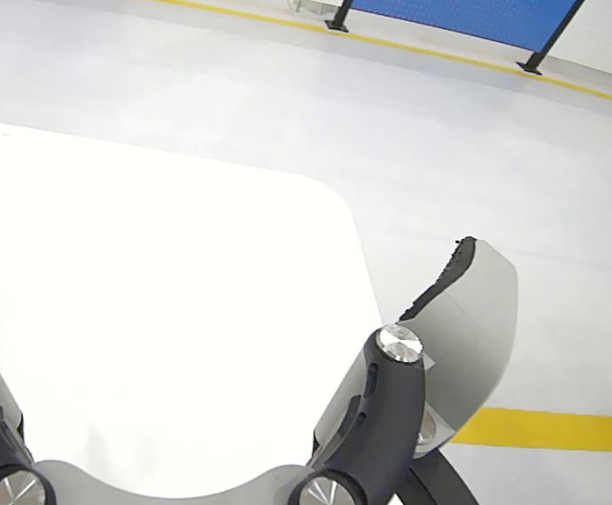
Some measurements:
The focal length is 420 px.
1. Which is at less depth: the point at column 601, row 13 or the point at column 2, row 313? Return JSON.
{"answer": "point at column 2, row 313"}
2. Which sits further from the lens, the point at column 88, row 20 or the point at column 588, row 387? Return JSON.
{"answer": "point at column 88, row 20"}
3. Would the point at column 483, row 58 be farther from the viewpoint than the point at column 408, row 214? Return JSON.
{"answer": true}
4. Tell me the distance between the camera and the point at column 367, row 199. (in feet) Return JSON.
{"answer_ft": 5.3}
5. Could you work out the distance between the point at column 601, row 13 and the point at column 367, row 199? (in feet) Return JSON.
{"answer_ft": 8.1}
